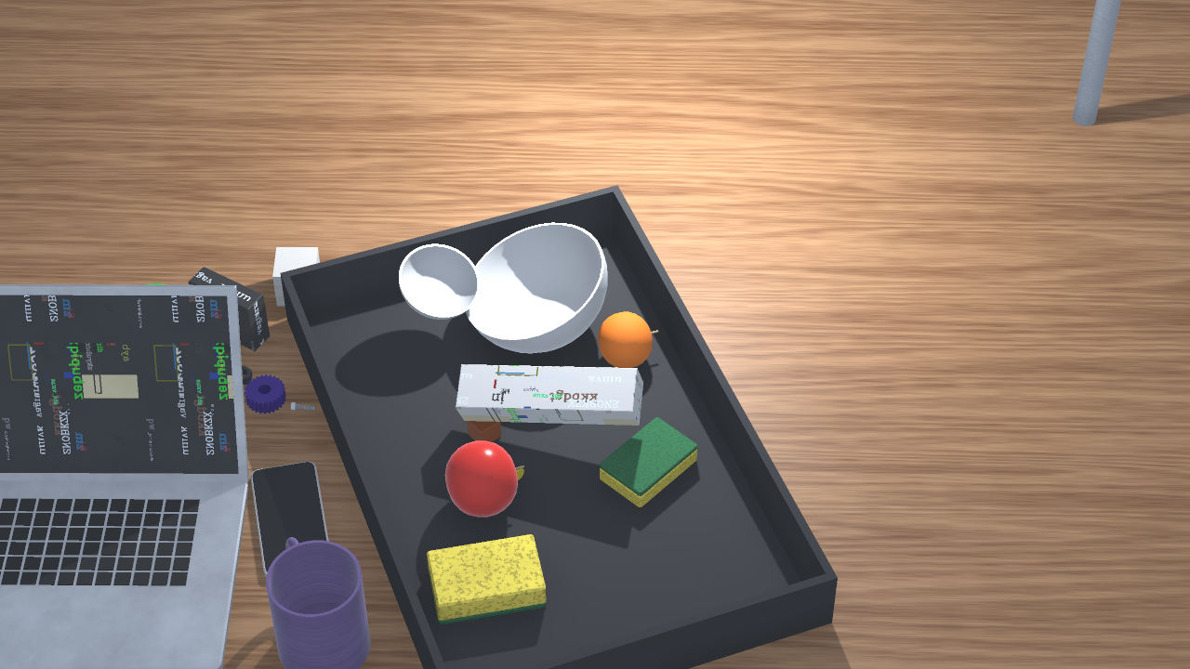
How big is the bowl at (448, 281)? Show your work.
Actual size ≈ 8.8 cm
Endpoints: (399, 281), (479, 281)
Size in pixels = 479 − 399 = 80 px
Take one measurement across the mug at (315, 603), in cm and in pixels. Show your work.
Actual size ≈ 8.8 cm
Endpoints: (271, 609), (363, 598)
Size in pixels = √((363 − 271)² + (609 − 598)²) = 93 px
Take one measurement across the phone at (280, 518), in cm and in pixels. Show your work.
Actual size ≈ 6.9 cm
Endpoints: (256, 523), (322, 512)
Size in pixels = √((322 − 256)² + (523 − 512)²) = 67 px
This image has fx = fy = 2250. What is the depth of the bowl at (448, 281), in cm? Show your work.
Distance = focal length × actual size / size in pixels = 2250 × 8.8 / 80 = 247.5 cm
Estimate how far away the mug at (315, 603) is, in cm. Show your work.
Distance = focal length × actual size / size in pixels = 2250 × 8.8 / 93 = 212.9 cm
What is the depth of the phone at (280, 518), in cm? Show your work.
Distance = focal length × actual size / size in pixels = 2250 × 6.9 / 67 = 231.7 cm
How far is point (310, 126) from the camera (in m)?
2.77
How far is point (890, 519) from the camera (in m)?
2.34
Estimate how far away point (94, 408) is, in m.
2.33
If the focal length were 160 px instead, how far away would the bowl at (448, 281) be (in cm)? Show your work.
Distance = focal length × actual size / size in pixels = 160 × 8.8 / 80 = 17.6 cm
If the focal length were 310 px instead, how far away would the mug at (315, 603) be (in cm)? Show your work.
Distance = focal length × actual size / size in pixels = 310 × 8.8 / 93 = 29.3 cm
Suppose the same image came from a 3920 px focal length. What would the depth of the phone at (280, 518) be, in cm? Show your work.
Distance = focal length × actual size / size in pixels = 3920 × 6.9 / 67 = 403.7 cm
